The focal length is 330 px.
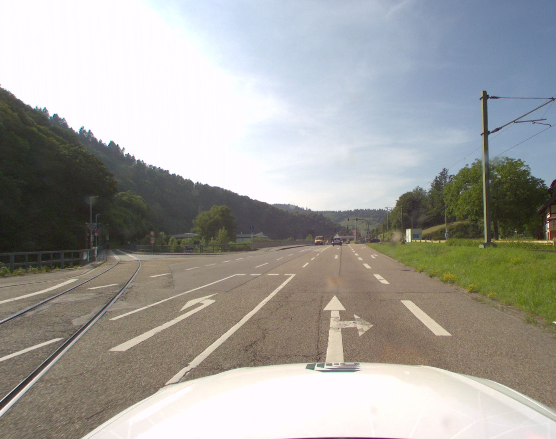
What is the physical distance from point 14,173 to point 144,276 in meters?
85.5

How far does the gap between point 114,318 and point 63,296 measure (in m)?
3.65

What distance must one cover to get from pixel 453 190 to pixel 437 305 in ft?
163

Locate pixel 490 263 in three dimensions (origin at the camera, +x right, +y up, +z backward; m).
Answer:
(7.54, -1.51, -10.54)

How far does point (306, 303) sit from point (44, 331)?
14.8 ft

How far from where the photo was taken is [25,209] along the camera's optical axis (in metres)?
83.6

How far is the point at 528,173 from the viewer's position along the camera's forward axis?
3813 centimetres

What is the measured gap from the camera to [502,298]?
6.62 meters

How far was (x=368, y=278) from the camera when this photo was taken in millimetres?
11502

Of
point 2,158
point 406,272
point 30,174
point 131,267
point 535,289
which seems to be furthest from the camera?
point 30,174

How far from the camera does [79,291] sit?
393 inches

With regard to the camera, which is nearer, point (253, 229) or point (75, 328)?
point (75, 328)

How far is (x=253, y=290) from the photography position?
9.35 metres

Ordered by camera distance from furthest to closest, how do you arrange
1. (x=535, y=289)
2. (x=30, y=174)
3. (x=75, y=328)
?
(x=30, y=174)
(x=535, y=289)
(x=75, y=328)

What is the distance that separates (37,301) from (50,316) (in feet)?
7.98

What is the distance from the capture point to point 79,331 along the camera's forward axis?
5684 mm

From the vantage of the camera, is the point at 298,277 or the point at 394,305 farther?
the point at 298,277

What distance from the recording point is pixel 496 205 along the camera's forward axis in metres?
40.5

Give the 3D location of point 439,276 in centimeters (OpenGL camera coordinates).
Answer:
(586, -202, -1100)

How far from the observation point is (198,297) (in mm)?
8261

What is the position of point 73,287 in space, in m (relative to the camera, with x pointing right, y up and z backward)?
(-5.90, -2.03, -10.76)

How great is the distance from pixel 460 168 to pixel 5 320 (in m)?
51.5
